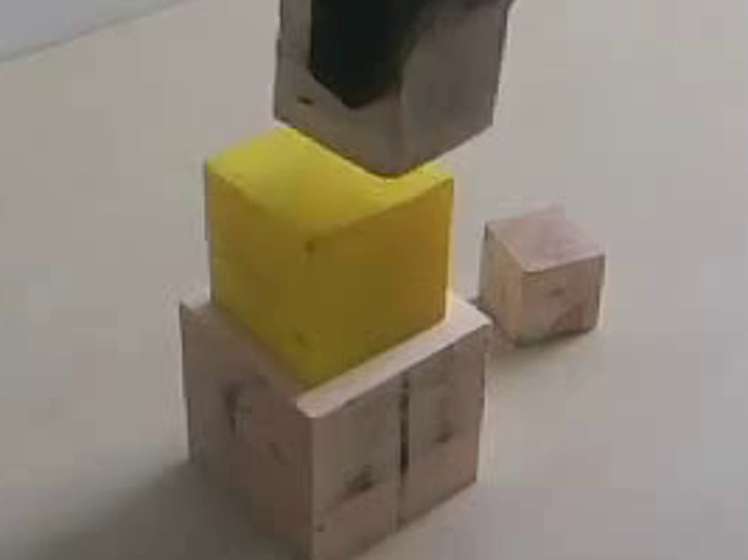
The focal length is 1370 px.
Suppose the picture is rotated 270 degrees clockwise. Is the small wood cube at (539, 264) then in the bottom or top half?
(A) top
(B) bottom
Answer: (A) top
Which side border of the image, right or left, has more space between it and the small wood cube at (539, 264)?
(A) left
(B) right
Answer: (A) left
